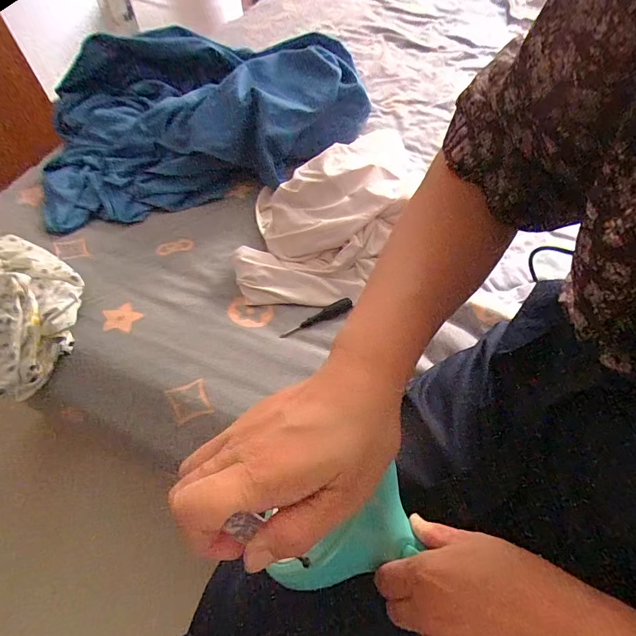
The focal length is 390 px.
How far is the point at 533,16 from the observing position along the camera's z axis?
1083 mm

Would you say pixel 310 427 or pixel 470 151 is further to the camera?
pixel 470 151

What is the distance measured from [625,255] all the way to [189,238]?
543mm

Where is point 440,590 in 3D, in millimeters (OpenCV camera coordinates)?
(71, 157, 226)

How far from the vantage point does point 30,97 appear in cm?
93.2

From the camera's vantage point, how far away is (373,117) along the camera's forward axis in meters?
0.782

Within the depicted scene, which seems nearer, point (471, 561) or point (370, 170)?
point (471, 561)

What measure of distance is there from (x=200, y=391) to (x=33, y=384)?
0.213 m

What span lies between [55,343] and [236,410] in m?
0.245

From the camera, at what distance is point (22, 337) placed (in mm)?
461

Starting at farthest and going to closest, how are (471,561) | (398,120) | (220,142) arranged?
(398,120), (220,142), (471,561)

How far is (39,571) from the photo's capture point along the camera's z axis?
29.53 inches

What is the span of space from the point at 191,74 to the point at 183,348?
1.910ft

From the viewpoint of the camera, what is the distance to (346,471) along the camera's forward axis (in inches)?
7.04

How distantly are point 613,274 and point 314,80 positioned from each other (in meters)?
0.562

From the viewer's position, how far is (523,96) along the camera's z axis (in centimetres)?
19.7

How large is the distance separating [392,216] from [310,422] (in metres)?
0.396

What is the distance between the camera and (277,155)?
25.56 inches

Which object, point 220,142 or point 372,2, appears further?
point 372,2

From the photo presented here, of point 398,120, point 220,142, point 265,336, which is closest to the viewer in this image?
point 265,336

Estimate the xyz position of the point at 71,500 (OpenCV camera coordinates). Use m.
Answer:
(-0.500, 0.370, 0.795)

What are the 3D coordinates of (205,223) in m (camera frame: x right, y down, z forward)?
(-0.176, -0.147, 0.612)

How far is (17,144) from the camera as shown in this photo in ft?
3.265
